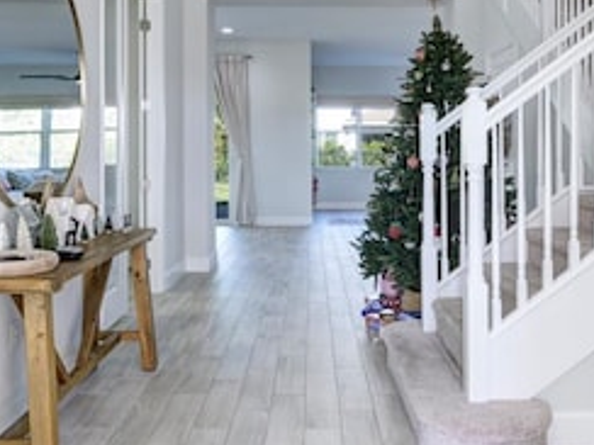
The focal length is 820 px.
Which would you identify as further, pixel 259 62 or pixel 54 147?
pixel 259 62

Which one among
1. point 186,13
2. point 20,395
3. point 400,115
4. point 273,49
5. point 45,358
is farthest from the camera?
point 273,49

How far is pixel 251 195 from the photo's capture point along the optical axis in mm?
12846

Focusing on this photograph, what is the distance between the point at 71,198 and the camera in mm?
3553

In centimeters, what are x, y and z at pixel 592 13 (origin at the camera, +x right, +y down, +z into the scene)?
(143, -101, 392)

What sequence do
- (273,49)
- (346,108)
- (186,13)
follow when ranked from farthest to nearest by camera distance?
(346,108) > (273,49) > (186,13)

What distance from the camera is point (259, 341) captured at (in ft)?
15.9

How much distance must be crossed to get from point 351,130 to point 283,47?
3390 mm

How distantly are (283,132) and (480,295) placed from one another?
10.1 meters

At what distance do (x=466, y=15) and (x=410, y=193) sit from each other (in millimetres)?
2575

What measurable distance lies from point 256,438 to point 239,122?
977 cm

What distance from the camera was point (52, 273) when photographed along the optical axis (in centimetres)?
266

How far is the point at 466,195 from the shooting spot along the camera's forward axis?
3289mm

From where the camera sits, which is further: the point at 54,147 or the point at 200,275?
the point at 200,275

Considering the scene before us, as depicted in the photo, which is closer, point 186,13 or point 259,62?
point 186,13

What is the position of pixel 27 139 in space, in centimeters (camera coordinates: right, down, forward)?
(-108, -34, 332)

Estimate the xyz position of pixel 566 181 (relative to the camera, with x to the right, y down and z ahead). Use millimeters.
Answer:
(1653, -258, 5026)

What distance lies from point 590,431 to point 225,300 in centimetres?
348

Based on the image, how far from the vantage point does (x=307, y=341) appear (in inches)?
191

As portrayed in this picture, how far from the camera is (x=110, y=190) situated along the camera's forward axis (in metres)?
4.86

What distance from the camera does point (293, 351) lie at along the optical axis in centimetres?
461

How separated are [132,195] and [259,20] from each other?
5734 mm

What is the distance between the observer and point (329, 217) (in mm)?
14499
